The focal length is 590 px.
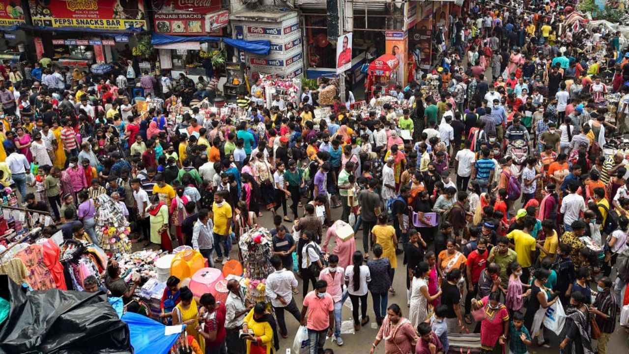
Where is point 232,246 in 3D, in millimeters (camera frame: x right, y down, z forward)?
(-1537, 1297, 11000)

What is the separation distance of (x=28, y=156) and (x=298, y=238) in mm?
7508

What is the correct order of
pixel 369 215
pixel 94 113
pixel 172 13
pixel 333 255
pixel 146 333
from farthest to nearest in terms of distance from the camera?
pixel 172 13
pixel 94 113
pixel 369 215
pixel 333 255
pixel 146 333

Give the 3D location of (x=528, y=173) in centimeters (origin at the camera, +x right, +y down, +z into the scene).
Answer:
(378, -6, 1032)

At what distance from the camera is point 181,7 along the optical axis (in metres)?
19.1

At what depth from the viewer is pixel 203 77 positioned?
770 inches

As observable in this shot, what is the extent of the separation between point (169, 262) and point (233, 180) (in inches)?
102

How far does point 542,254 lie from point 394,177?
3400mm

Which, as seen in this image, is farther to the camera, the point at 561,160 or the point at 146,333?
the point at 561,160

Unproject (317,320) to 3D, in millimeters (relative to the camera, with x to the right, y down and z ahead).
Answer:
(40, 1789, 7316)

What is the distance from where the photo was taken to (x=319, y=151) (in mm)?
11883

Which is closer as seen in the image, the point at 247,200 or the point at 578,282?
the point at 578,282

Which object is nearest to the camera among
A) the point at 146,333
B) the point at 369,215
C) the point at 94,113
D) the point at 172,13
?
the point at 146,333

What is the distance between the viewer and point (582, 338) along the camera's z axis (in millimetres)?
7082

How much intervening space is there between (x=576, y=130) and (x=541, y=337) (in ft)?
20.0

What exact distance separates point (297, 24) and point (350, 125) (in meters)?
7.13

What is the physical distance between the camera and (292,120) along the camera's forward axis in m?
13.7

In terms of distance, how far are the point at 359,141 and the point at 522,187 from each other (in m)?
3.41

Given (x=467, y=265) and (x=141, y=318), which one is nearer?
(x=141, y=318)

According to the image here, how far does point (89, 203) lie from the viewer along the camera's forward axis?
974cm

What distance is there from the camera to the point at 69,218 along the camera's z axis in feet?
30.0

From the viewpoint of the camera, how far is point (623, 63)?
17500 millimetres

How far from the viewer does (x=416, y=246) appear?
8477mm
